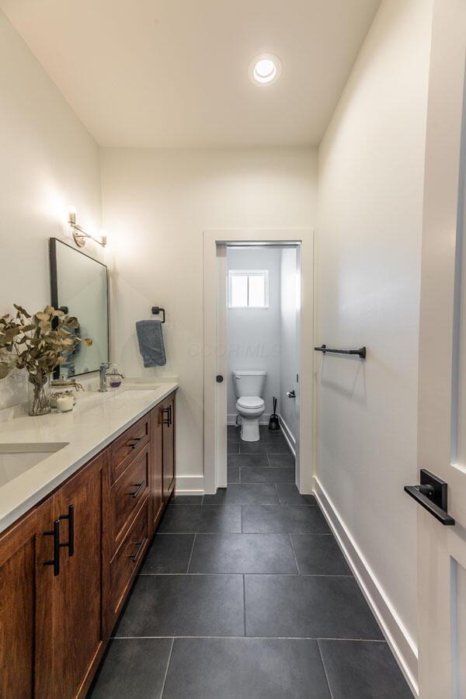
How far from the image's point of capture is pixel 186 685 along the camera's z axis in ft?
3.36

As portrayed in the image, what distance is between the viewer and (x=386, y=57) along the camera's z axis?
1188 millimetres

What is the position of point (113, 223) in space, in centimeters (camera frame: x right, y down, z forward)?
(-92, -98, 222)

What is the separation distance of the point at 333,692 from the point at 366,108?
2401mm

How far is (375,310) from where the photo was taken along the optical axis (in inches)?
50.4

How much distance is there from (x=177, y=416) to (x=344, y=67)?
2.42 meters

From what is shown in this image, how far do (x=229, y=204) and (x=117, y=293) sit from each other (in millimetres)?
1113

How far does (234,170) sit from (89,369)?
1.83m

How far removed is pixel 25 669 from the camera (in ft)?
2.14

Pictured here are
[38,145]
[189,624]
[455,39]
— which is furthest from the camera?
[38,145]

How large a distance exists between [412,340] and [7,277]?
5.67 ft

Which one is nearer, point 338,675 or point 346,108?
point 338,675

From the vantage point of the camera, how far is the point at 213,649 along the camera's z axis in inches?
44.9

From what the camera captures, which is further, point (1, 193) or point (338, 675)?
point (1, 193)

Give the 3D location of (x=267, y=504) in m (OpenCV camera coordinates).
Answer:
(0.26, 1.15, 2.12)

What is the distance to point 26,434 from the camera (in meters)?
1.09

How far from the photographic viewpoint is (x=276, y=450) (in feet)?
10.1

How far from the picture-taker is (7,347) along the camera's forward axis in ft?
3.87

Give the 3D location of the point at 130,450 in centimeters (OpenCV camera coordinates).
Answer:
(-48, 47, 134)

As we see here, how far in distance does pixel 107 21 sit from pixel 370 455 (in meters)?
2.36

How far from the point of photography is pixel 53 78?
5.29 ft

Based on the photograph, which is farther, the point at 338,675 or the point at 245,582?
the point at 245,582

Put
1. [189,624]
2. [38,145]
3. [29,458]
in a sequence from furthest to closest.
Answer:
[38,145], [189,624], [29,458]
